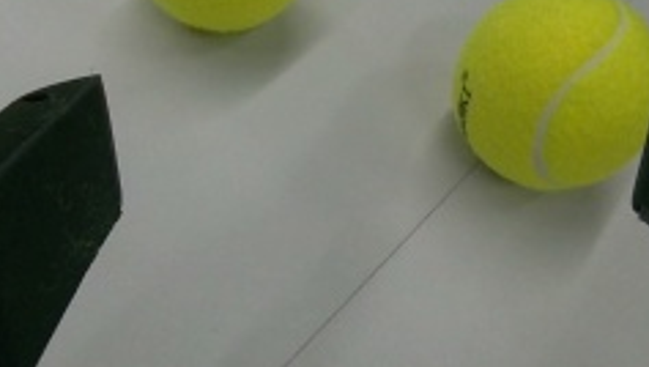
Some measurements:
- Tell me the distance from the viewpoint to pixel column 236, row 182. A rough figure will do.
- Around 20 centimeters.
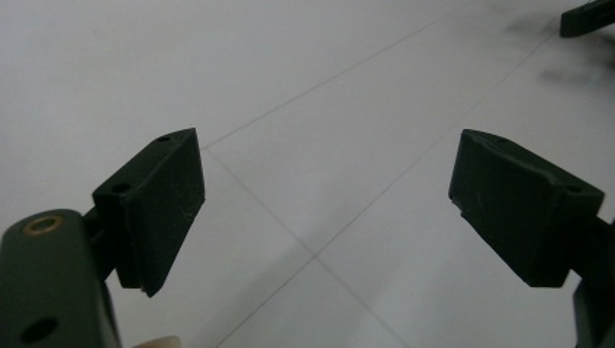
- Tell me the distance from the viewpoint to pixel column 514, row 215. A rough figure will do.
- Around 8 centimeters.
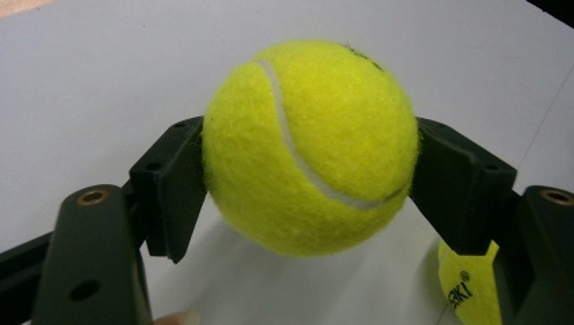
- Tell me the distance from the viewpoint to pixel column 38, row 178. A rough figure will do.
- Around 14 centimeters.
